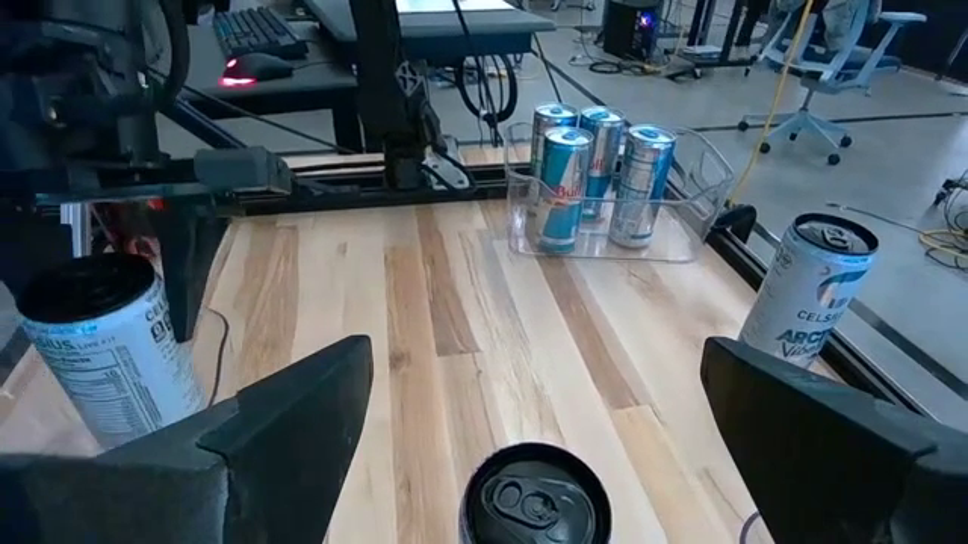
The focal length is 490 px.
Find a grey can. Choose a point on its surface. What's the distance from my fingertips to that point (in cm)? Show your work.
Where the fingertips would meet: pixel (538, 359), depth ≈ 10.9 cm
Grey can: pixel (537, 499), depth ≈ 18.3 cm
Forward = object depth - fingertip depth = 18.3 - 10.9 = 7.4 cm
Right of the fingertips ≈ 0.7 cm
Down from the fingertips ≈ 6.5 cm
Total distance = √(forward² + right² + down²) = √(7.4² + 0.7² + 6.5²) = 9.9 cm
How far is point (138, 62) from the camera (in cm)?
24.2
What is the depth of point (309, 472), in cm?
7.8
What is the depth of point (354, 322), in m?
0.484
